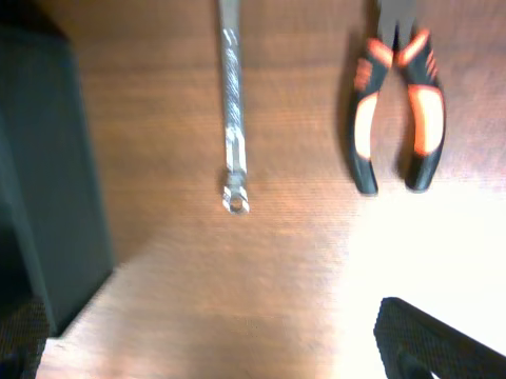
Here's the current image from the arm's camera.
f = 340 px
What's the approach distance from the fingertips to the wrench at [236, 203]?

about 151 mm

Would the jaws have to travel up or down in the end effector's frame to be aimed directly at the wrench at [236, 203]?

down

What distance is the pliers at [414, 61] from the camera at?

about 186 mm

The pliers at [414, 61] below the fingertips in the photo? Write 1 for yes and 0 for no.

0

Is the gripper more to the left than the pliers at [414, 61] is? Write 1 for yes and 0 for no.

1

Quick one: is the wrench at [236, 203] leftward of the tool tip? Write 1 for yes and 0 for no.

0

